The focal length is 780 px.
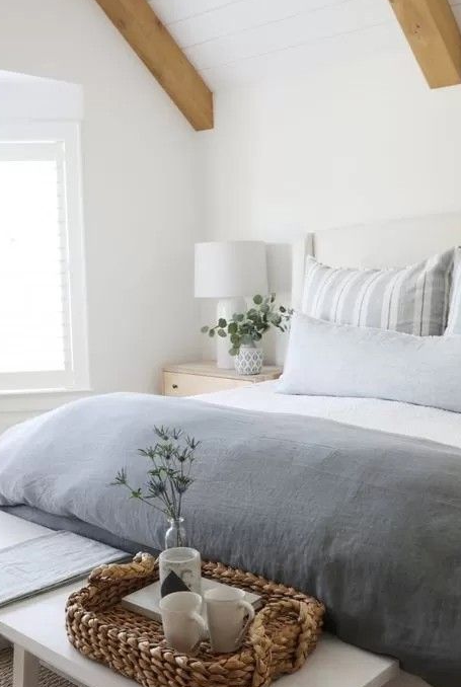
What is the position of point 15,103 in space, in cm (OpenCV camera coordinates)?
(-104, -116, 380)

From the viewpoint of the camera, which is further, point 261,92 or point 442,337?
point 261,92

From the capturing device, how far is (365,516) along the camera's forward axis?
1393 millimetres

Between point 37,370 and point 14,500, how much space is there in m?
1.97

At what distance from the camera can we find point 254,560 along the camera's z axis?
1.50 meters

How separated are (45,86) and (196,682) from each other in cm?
329

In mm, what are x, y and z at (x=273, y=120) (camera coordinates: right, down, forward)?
(214, -1125, 3917)

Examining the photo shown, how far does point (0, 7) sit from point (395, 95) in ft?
5.98

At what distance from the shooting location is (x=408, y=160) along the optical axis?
3.37m

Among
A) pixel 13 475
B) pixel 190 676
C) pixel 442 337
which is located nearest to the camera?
pixel 190 676

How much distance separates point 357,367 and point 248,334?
1.20m

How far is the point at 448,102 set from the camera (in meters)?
3.21

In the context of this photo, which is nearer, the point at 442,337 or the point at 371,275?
the point at 442,337

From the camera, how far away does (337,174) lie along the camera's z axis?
3.65 m

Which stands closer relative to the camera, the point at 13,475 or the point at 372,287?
the point at 13,475

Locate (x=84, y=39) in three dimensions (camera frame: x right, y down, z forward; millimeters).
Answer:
(-720, -1503, 3856)

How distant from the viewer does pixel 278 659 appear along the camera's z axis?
4.07 ft

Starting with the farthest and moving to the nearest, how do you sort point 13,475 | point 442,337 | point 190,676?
1. point 442,337
2. point 13,475
3. point 190,676

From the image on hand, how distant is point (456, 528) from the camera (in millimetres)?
1318

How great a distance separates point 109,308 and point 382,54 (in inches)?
71.6

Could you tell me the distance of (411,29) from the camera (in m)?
3.02

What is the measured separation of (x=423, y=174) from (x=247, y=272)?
960 millimetres

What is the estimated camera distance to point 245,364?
3.74m
